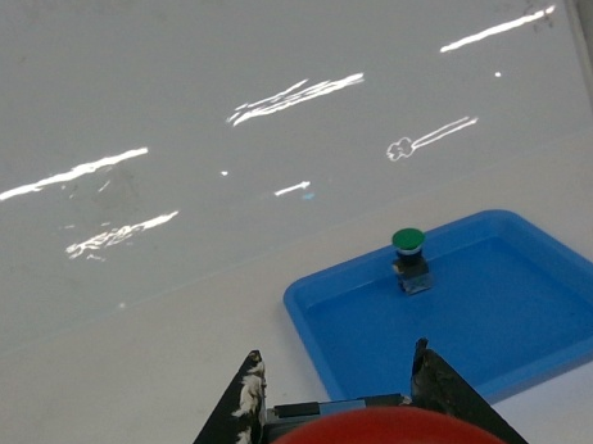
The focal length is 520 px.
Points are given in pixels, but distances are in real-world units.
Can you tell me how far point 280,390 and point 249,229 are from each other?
304mm

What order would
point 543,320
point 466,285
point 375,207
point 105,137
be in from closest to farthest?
point 543,320 < point 466,285 < point 105,137 < point 375,207

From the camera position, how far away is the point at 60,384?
641 millimetres

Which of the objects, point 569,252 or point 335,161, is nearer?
point 569,252

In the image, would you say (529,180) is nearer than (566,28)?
Yes

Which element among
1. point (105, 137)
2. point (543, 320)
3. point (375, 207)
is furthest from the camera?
point (375, 207)

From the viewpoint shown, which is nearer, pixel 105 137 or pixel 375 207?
pixel 105 137

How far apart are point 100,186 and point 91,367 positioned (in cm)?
25.2

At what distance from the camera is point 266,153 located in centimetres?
78.7

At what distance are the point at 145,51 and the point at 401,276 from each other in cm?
46.7

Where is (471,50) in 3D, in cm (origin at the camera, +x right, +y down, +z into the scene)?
(28.3, -27.7, 85.7)

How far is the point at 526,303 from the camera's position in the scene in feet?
1.89

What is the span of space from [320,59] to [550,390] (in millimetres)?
551

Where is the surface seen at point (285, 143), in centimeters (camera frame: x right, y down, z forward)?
(-1.6, -11.8, 79.3)

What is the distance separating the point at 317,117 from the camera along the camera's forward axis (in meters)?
0.80

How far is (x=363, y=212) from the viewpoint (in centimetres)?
82.7

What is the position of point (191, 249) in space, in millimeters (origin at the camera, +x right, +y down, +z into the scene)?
(-155, 42, 775)

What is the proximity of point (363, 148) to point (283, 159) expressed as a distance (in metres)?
0.13

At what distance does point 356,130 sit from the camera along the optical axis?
81.7cm

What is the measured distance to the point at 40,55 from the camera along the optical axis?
71.4 cm

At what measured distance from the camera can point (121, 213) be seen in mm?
751

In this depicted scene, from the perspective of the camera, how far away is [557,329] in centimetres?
53.3

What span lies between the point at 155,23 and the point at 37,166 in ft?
0.84
